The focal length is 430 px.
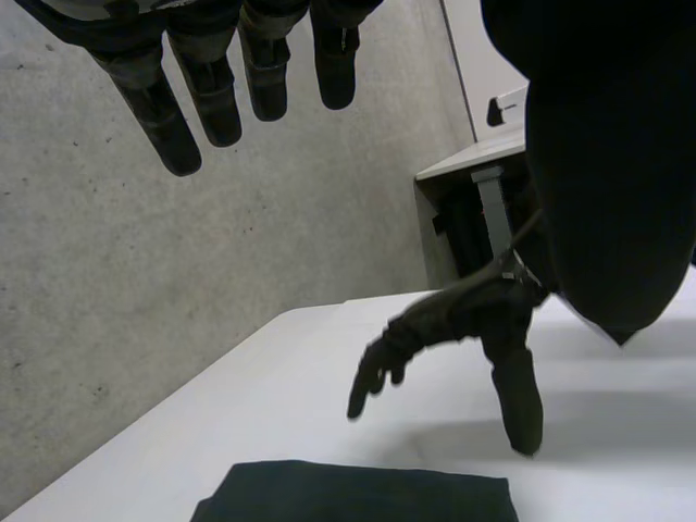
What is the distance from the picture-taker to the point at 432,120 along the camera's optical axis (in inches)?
82.49

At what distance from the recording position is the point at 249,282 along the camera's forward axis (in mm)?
948

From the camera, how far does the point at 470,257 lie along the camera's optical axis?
6.583 feet

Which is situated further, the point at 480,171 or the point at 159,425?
the point at 480,171

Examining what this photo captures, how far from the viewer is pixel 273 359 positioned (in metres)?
0.748

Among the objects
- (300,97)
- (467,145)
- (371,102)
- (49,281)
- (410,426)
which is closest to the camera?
(410,426)

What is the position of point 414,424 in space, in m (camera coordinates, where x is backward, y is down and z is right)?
(-0.451, 0.170, 0.070)

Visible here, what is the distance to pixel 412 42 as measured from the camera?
6.572 feet

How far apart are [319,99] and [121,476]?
1.092 metres

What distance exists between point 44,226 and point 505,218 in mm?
1633

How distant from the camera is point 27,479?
0.568 metres

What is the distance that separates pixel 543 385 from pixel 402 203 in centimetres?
128.6

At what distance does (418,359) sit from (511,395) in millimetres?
280

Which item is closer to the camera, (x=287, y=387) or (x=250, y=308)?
(x=287, y=387)

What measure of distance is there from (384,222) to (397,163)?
0.306 metres

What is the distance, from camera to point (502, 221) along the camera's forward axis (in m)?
1.823

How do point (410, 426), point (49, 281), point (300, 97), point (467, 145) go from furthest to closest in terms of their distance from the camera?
1. point (467, 145)
2. point (300, 97)
3. point (49, 281)
4. point (410, 426)

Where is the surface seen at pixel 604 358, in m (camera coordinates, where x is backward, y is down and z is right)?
(-0.453, 0.100, 0.273)

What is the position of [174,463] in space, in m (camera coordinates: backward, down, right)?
(-0.527, 0.248, -0.217)

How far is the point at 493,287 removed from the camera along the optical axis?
12.01 inches

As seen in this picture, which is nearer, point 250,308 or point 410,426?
point 410,426

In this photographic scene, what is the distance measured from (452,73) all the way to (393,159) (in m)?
1.179

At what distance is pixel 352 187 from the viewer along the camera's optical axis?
4.510 ft
